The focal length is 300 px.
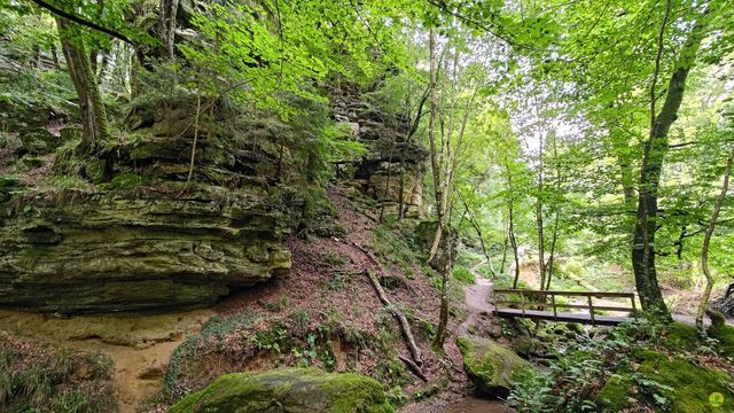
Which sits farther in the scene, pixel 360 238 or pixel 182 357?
pixel 360 238

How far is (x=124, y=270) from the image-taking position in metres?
5.84

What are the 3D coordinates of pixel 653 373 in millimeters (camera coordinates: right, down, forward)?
(4168, 2431, 4402)

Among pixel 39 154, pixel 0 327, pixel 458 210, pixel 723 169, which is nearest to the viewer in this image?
pixel 0 327

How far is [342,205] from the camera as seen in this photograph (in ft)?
47.9

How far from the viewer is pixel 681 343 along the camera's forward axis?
529cm

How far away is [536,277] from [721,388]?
22662 mm

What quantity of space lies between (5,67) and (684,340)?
18.2m

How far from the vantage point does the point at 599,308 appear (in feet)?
33.3

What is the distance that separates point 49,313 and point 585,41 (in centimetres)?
1139

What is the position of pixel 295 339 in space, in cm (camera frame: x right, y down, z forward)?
(-156, 289, 659)

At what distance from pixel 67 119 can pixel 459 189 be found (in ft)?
60.2

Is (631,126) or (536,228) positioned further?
(536,228)

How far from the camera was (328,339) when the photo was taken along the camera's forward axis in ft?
22.7

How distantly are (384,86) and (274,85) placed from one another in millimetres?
10648

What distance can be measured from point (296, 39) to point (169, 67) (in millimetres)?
3031

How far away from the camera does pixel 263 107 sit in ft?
24.2

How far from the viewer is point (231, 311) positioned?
22.8 feet

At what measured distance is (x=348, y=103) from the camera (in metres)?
18.7

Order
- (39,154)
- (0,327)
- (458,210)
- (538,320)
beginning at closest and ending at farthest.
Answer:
(0,327), (39,154), (538,320), (458,210)

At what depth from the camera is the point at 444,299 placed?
27.6ft

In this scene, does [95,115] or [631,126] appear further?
[631,126]

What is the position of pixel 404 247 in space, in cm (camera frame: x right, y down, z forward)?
(175, 192, 1422)
